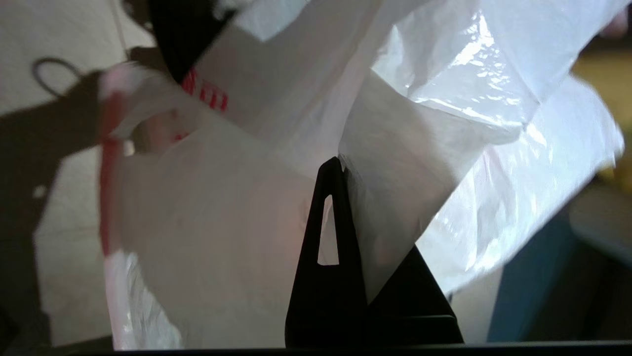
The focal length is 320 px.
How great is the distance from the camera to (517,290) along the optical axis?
979mm

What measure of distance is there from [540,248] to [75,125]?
3.786 ft

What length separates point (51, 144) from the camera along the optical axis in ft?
1.680

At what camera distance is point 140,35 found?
0.496 metres

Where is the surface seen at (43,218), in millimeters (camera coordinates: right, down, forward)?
(-454, 62, 550)

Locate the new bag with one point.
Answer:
(221, 222)

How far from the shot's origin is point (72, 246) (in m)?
0.584

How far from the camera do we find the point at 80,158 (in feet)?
1.737

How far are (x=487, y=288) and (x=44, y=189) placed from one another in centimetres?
106.3

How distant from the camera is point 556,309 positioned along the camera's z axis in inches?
41.89

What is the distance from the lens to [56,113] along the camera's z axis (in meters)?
0.499

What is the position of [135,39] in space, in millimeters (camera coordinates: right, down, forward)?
(-269, -213, 493)

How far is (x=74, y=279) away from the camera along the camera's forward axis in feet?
2.006

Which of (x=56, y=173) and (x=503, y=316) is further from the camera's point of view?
(x=503, y=316)

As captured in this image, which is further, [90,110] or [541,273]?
[541,273]

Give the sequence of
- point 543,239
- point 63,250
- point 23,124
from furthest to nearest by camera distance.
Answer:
point 543,239, point 63,250, point 23,124

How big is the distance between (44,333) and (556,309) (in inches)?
54.74

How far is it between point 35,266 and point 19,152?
212 millimetres
